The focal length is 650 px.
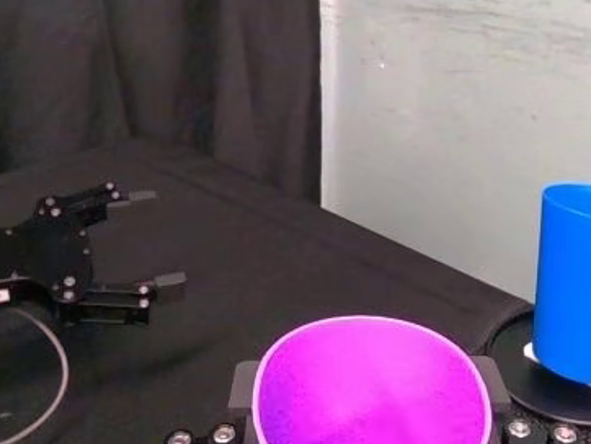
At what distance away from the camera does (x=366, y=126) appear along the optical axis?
3.323ft

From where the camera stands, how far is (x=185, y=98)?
93.4 centimetres

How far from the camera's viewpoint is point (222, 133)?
0.992 m

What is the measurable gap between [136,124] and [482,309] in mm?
577

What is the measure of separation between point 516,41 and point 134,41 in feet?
1.619

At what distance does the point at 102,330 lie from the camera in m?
0.520

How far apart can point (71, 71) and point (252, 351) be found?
50.5 cm

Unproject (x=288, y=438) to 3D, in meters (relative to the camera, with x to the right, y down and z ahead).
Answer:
(-0.002, 0.054, 0.165)

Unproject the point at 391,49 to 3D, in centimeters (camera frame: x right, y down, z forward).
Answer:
(13.9, -25.1, 91.8)

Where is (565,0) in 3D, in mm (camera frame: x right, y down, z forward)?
(307, -251, 702)

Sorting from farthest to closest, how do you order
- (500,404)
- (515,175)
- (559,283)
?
(515,175) > (559,283) > (500,404)

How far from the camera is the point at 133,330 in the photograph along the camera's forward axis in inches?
20.41

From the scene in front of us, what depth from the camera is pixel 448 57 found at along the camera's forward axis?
847 millimetres

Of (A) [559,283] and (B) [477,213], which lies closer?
(A) [559,283]

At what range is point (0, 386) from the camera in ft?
1.523

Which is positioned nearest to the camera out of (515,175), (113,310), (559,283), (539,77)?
(559,283)

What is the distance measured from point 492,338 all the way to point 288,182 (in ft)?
2.396

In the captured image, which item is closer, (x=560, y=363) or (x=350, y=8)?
(x=560, y=363)

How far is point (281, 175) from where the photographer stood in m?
1.041

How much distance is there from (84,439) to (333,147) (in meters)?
0.743

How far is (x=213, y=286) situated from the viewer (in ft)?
1.875

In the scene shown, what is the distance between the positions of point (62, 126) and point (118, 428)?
1.722ft

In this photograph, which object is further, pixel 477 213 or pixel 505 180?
pixel 477 213
